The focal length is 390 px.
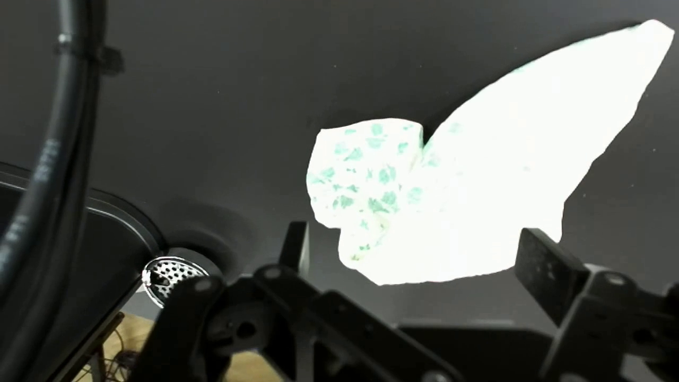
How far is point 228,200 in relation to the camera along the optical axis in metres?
0.389

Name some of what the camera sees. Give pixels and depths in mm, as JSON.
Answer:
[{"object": "cloth", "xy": [478, 185], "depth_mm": 332}]

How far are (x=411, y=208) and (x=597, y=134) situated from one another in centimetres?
15.3

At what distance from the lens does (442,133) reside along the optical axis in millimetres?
303

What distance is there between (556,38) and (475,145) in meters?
0.091

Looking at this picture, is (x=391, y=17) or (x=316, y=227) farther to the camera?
(x=316, y=227)

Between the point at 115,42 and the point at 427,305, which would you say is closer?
the point at 115,42

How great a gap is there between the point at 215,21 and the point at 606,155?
323mm

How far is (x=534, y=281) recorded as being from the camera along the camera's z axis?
146 mm

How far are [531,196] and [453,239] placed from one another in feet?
0.249

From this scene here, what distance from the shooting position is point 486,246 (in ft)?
1.170

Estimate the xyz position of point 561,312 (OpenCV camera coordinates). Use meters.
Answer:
(0.073, 0.040, 0.130)

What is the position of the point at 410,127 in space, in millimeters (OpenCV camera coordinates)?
(55, -53, 311)

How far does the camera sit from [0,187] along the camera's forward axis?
41.1cm

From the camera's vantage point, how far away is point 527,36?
0.892 ft

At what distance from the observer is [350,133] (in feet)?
1.080

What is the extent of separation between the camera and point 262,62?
31.2 centimetres

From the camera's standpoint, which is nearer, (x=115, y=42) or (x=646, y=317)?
(x=646, y=317)
